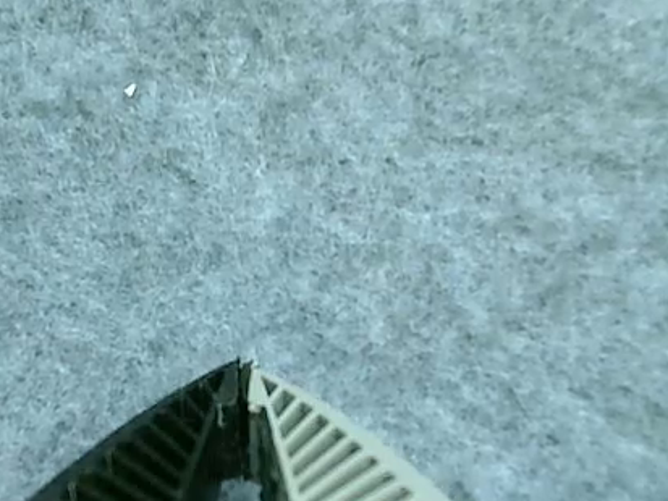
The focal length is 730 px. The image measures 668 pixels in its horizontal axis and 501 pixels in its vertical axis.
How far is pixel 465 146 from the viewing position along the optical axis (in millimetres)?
123

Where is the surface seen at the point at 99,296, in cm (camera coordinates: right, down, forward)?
(-4.2, 0.8, 12.8)

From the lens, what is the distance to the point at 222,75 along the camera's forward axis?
12.9 centimetres

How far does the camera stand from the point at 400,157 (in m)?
0.124

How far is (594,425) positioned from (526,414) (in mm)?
10

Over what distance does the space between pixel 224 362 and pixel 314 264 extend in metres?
0.023

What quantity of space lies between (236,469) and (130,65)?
2.91 inches

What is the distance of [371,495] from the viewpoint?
0.092 meters

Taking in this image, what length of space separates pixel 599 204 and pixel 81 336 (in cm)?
9.0

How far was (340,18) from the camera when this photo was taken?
127 mm

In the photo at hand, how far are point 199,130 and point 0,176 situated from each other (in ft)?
0.129

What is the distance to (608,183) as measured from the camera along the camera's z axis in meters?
0.120

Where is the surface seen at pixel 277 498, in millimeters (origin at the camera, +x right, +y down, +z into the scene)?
(-8, 34, 98)

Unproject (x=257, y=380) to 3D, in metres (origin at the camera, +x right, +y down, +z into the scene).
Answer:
(-0.012, 0.021, 0.116)

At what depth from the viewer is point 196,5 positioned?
13.1cm

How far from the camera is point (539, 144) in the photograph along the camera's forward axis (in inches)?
4.80

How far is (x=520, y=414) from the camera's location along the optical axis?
119mm

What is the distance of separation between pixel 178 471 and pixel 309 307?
37mm
